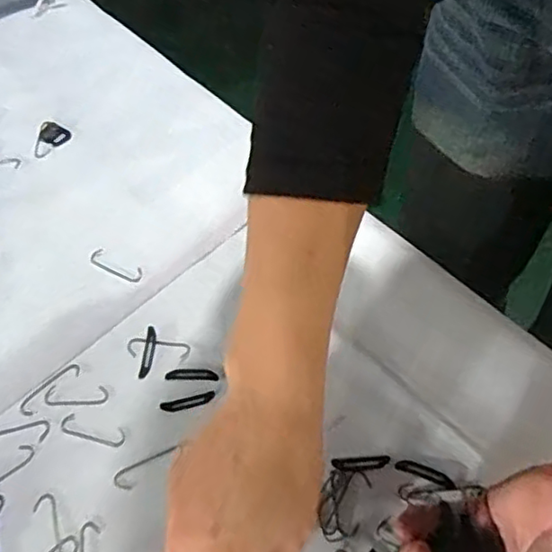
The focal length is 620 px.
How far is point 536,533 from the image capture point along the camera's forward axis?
30.1cm

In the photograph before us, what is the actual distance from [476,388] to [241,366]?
7.07 inches

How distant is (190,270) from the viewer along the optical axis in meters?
0.453

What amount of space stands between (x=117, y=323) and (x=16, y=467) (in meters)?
0.102

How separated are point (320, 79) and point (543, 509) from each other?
8.96 inches

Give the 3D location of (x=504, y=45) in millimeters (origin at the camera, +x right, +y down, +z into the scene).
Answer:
(159, -162, 411)

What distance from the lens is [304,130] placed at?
0.317 meters

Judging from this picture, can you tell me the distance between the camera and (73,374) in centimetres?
42.2

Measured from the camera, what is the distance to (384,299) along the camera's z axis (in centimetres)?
43.3

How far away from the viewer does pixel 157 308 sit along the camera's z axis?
1.444 ft

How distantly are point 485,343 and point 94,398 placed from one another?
25.4 cm

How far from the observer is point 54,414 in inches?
16.17

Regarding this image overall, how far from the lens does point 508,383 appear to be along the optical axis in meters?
0.402

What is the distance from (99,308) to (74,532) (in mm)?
137

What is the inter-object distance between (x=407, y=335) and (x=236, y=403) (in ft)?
0.549

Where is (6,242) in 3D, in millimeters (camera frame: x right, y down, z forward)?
(-201, -29, 472)

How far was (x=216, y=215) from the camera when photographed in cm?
46.8

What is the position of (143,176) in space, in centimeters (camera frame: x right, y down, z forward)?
(-10.6, -8.4, 49.7)
